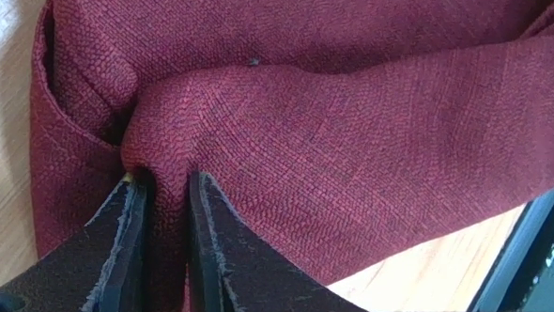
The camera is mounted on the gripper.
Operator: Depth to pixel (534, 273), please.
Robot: I'd say 0.331 m.
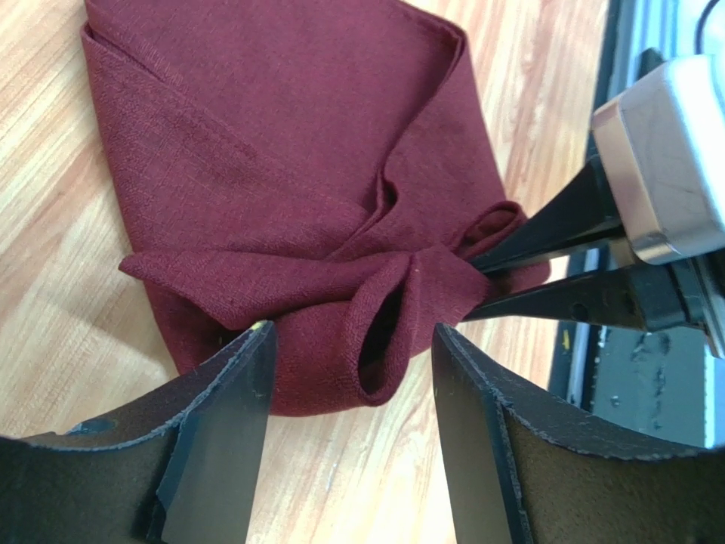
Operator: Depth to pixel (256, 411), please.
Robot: I'd say 0.118 m.
